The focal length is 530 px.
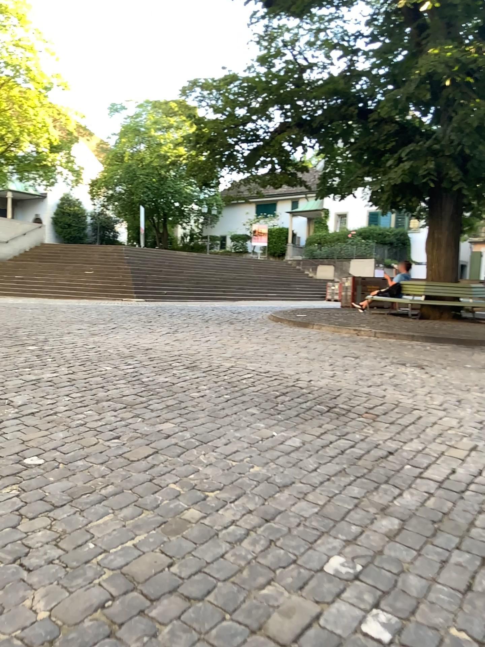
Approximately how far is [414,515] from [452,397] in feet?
8.00

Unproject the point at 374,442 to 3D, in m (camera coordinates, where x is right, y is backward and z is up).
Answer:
(0.90, -3.64, -0.86)

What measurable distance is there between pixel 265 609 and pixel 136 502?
949 mm

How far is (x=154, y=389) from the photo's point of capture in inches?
186

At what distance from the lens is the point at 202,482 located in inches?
115

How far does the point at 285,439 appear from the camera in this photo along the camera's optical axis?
11.9 ft

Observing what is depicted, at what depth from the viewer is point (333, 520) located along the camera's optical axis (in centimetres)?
258

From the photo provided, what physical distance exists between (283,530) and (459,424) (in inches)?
86.9

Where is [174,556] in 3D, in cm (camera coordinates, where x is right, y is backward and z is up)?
(-28, -223, -100)

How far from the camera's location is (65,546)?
2.26 meters

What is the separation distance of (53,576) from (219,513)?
32.5 inches

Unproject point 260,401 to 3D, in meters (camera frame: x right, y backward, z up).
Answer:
(0.16, -4.48, -0.72)

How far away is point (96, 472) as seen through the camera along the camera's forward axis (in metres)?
2.98

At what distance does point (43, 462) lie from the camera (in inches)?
122

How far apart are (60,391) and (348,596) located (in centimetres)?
319

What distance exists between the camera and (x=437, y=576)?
2191mm

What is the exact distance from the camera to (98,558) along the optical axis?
7.17 feet
